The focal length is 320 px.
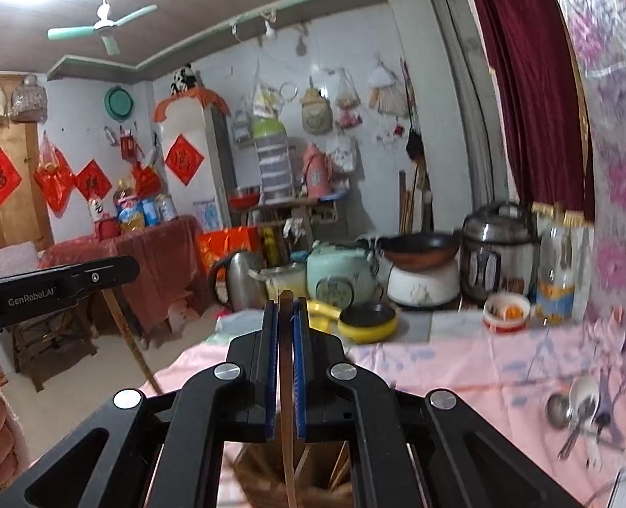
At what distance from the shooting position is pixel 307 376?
8.2 centimetres

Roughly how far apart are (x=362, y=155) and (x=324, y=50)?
929 mm

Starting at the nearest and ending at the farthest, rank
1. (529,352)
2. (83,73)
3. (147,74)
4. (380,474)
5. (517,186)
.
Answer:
(380,474) → (529,352) → (517,186) → (83,73) → (147,74)

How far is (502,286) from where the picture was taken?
0.78 metres

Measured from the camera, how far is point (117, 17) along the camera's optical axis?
4.523 ft

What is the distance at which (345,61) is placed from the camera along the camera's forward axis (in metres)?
2.18

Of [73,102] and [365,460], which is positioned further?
[73,102]

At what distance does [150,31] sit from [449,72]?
2.24 meters

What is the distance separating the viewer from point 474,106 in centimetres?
184.8

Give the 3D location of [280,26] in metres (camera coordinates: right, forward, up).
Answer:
(-0.240, 2.161, 1.884)

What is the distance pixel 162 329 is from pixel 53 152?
1.68 metres

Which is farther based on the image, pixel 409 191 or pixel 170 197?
pixel 409 191

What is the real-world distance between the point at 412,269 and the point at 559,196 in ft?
1.50

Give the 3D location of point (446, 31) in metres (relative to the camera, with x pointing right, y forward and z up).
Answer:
(1.002, 1.728, 1.546)

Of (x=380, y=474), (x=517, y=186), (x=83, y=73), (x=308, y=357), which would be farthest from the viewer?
(x=83, y=73)

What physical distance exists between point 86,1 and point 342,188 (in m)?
2.20

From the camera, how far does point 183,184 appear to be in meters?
2.50

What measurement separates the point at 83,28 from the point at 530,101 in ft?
5.92

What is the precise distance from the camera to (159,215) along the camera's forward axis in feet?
6.46

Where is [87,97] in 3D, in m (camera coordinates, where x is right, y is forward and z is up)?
(-2.051, 2.120, 1.402)

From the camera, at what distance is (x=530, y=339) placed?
0.55 meters

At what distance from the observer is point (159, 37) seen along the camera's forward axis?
1.89 metres
